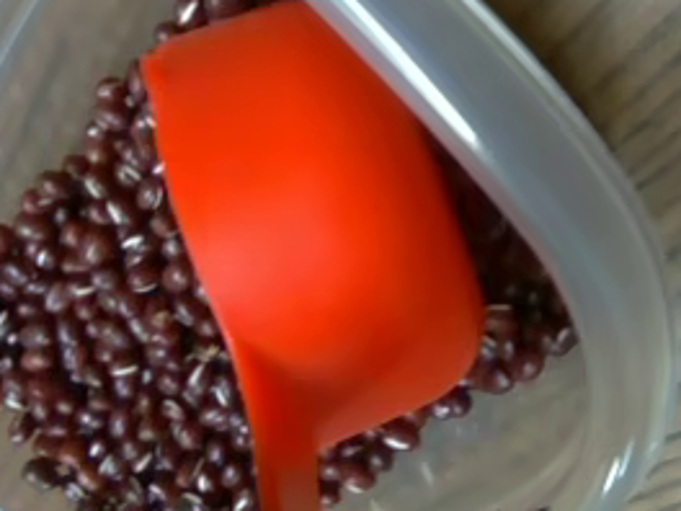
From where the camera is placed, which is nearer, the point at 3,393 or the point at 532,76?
the point at 532,76

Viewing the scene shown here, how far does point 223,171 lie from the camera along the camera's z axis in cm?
11.6

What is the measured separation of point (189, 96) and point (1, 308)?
0.285 feet

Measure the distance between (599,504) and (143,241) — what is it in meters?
0.103

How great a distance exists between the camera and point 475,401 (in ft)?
0.520

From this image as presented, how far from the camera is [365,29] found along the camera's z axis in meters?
0.089

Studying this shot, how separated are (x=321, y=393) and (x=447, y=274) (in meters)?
0.025

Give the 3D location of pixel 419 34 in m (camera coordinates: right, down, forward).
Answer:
(0.008, -0.023, 0.089)

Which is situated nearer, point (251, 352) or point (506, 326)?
point (251, 352)

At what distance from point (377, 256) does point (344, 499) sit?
0.277 feet

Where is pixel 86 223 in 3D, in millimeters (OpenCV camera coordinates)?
(-51, -7, 172)

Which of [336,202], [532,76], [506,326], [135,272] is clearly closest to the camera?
[532,76]

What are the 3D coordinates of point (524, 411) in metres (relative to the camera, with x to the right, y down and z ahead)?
(0.035, 0.029, 0.155)

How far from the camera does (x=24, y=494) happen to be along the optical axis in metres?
0.186

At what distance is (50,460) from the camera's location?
18.8cm

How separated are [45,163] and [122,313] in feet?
0.111

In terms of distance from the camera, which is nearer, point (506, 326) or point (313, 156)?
point (313, 156)

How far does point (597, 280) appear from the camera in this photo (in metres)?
0.092

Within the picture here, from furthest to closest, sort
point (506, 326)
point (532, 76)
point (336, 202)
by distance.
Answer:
1. point (506, 326)
2. point (336, 202)
3. point (532, 76)

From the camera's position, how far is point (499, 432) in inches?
6.31

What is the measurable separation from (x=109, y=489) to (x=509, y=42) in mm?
139

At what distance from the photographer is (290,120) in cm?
11.6

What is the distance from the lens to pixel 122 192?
0.550ft
